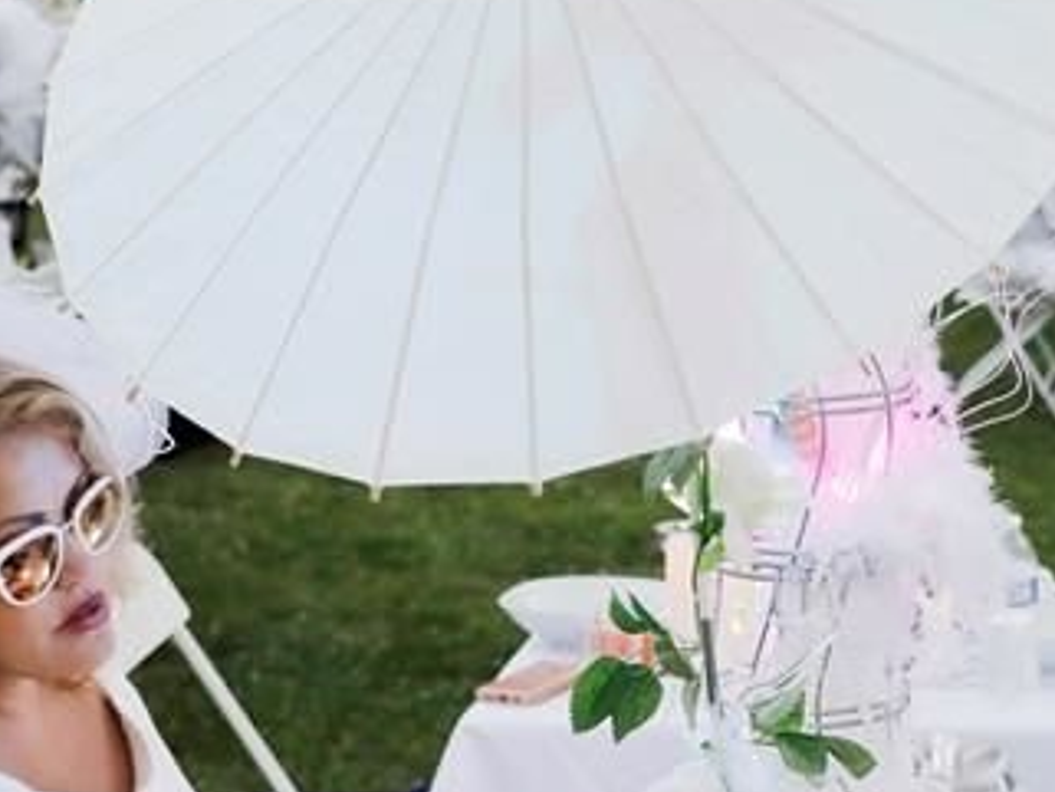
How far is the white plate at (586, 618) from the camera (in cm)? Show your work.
Opposite edges: (497, 603), (661, 603)
True size ~ 26.7 cm
Size in the image = 661 - 497 = 164 px
Focal length ~ 2530 px
Distance = focal length * true size / size in the image = 2530 * 26.7 / 164 = 411.9 cm
